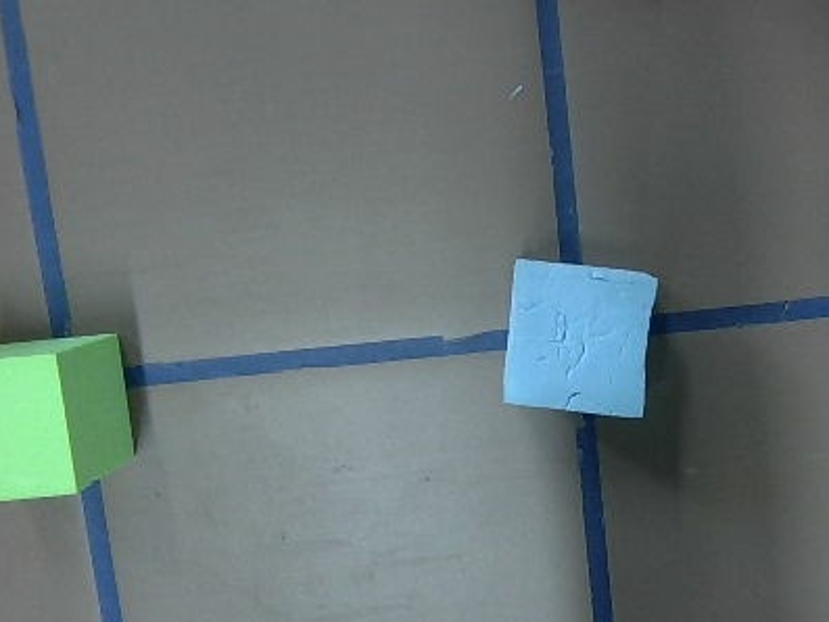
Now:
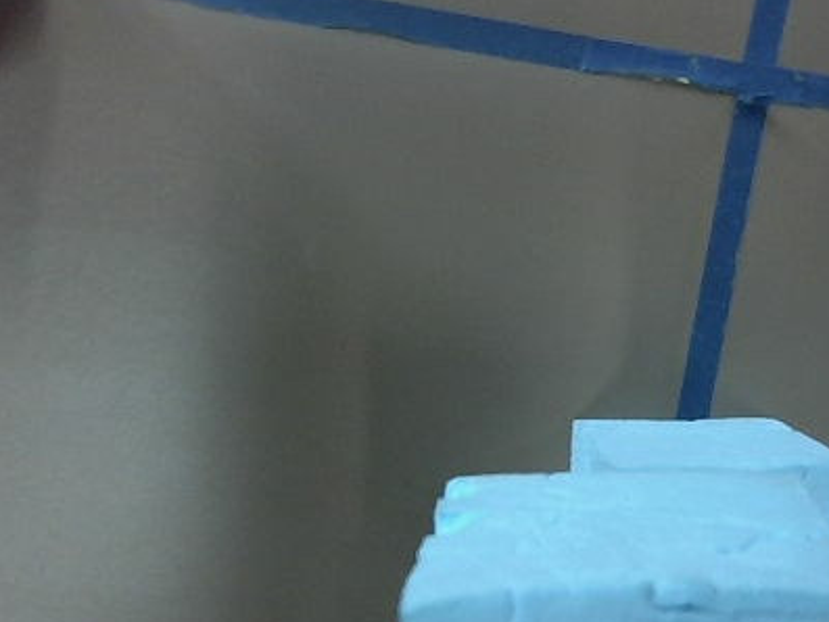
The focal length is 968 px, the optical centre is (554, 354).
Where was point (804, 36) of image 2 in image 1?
out of view
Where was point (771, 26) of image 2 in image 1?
out of view
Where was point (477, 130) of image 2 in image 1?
out of view
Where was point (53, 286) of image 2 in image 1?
out of view
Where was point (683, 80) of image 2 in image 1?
out of view
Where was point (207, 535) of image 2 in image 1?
[787, 121]
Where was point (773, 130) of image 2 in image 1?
out of view
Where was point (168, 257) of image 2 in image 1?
out of view
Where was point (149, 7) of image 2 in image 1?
out of view
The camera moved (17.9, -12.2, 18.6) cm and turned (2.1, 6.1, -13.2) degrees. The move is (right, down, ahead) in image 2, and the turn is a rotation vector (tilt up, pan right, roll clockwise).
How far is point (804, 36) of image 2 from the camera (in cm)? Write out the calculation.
Same point in image 1: out of view, so can't triangulate
Depth ≈ 27.7 cm
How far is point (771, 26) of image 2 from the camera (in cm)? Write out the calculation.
Same point in image 1: out of view, so can't triangulate
Depth ≈ 27.6 cm
